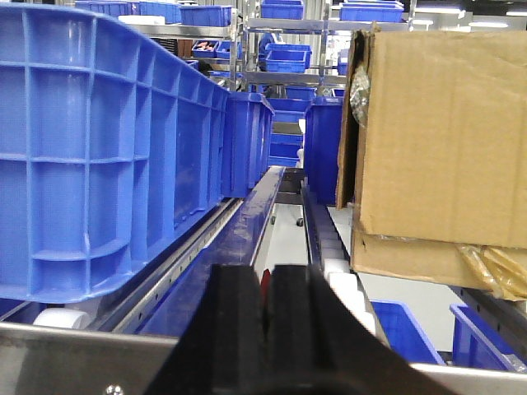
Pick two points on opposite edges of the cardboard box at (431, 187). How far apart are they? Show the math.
Real size ≈ 18.9 cm
Edges: (431, 31), (431, 281)
Size in the image = 281 - 31 = 250 px
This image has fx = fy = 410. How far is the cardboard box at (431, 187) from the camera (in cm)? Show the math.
Depth = focal length × real size / size in the image = 410 × 18.9 / 250 = 31.0 cm
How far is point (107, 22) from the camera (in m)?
0.218
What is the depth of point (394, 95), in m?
0.305
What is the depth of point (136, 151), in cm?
28.0
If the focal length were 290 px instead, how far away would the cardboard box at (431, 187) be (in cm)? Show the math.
Depth = focal length × real size / size in the image = 290 × 18.9 / 250 = 21.9 cm
